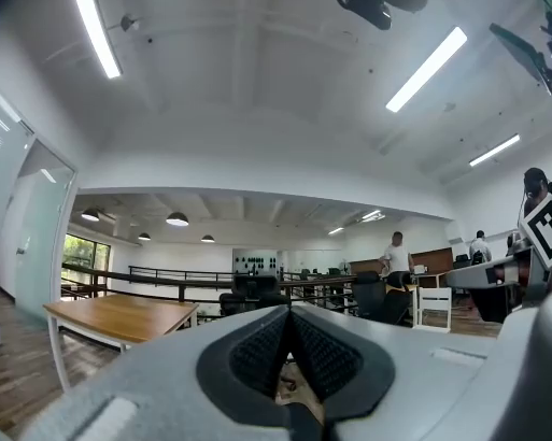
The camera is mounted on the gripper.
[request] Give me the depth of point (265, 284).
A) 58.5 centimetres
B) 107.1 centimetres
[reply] B
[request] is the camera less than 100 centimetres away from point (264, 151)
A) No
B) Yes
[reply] A
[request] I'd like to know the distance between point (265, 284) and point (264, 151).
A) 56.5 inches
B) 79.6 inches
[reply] B
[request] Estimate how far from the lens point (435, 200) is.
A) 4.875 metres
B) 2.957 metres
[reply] B
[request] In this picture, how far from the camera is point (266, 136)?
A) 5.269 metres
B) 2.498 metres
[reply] B
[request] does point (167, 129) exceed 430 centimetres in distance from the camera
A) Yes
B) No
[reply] B
